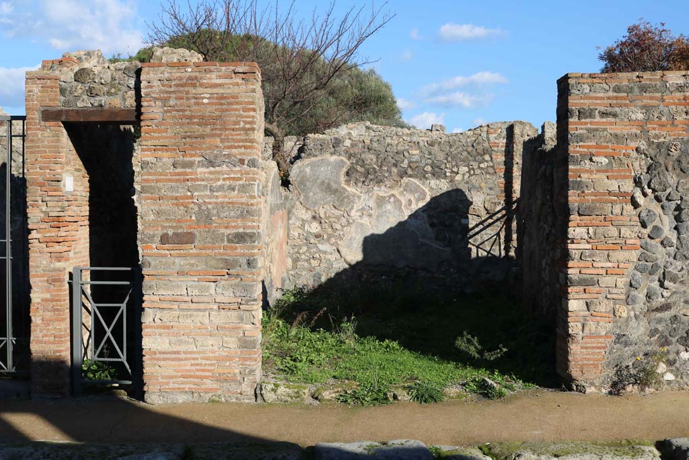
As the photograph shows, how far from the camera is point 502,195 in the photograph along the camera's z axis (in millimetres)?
10586

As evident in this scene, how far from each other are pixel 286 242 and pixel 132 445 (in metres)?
6.48

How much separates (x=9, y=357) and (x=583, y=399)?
236 inches

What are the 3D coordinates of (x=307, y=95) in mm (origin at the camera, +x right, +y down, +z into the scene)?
(-1035, -3779, 16375)

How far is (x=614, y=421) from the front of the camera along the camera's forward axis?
5094mm

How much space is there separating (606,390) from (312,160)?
640cm

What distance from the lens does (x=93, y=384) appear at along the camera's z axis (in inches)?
241

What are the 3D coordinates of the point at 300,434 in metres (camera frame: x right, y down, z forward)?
(-0.38, 1.76, 4.99)

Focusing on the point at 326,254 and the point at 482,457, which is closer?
the point at 482,457

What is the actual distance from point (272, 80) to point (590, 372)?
12.6 metres

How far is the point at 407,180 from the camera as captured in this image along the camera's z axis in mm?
10461

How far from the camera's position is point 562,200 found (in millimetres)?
5789

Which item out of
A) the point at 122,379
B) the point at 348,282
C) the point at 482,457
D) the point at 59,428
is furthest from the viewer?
the point at 348,282

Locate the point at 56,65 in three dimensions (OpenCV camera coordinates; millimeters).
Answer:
(-2945, -1677, 5926)

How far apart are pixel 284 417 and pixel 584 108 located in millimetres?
4104

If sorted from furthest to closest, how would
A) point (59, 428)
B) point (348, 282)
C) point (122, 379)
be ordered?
1. point (348, 282)
2. point (122, 379)
3. point (59, 428)

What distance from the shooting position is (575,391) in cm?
572

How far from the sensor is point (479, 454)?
4309mm

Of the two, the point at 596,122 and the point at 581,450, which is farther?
the point at 596,122

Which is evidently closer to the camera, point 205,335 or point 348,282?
point 205,335

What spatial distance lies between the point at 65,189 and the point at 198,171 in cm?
155

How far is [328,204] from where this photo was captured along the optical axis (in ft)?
34.4

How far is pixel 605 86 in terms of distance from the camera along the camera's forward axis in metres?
5.63
